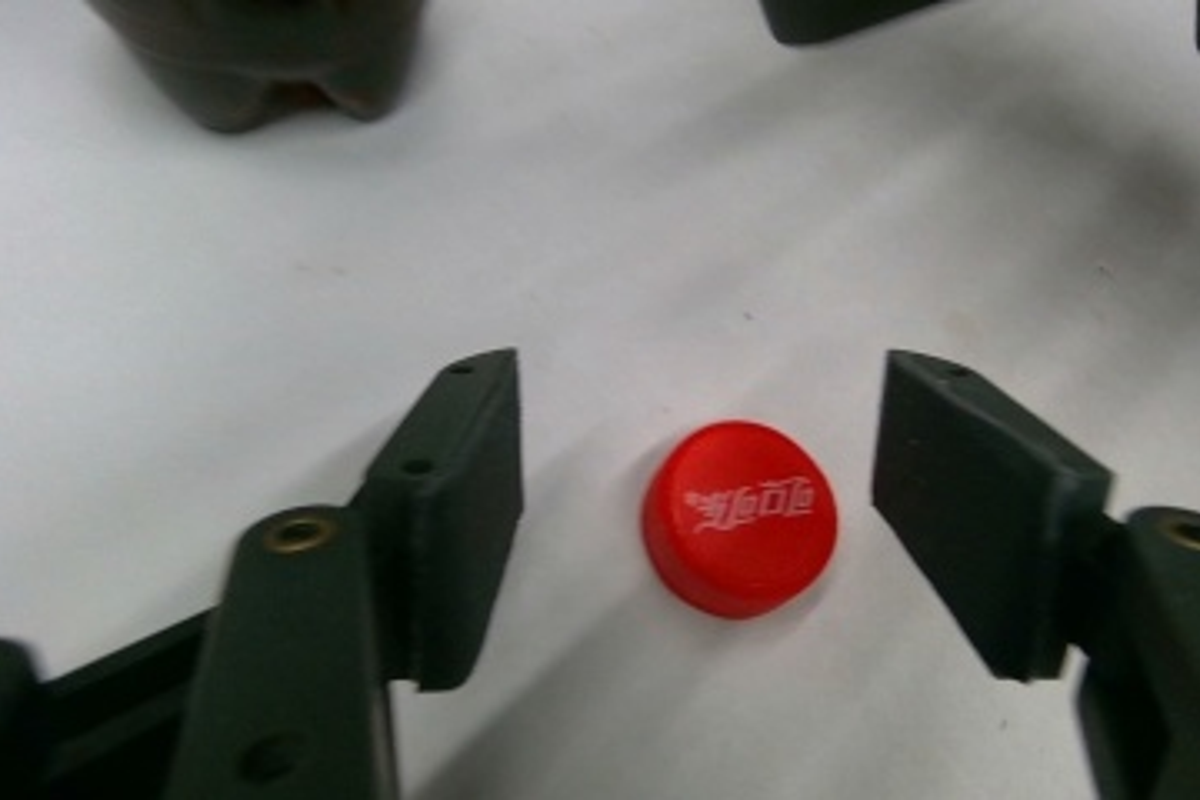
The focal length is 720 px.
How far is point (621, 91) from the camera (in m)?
0.157
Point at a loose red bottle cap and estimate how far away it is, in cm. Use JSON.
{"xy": [741, 515], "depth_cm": 11.2}
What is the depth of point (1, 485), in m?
0.097
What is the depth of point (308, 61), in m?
0.121
